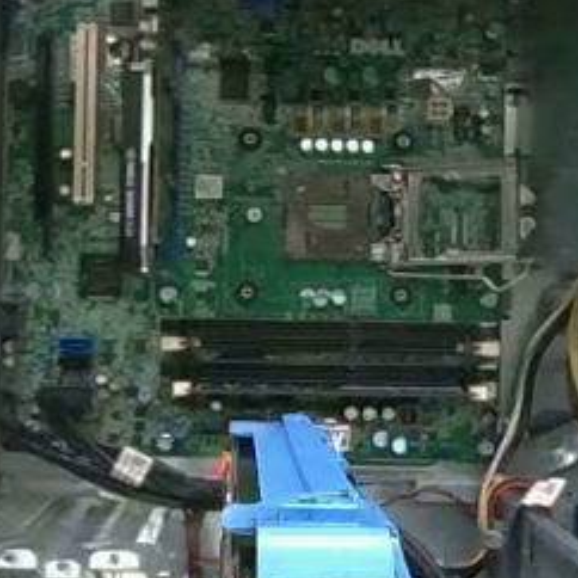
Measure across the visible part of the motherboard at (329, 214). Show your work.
True size ≈ 24.6 cm
Opposite edges: (2, 199), (518, 224)
Size in pixels = √((518 - 2)² + (224 - 199)²) = 517 px
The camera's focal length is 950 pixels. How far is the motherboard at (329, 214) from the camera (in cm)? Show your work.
Distance = focal length · true size / size in pixels = 950 · 24.6 / 517 = 45.2 cm
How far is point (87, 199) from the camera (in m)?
0.449
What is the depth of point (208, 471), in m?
0.436
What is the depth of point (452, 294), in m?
0.463
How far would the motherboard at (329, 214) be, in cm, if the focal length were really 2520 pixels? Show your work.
Distance = focal length · true size / size in pixels = 2520 · 24.6 / 517 = 119.9 cm
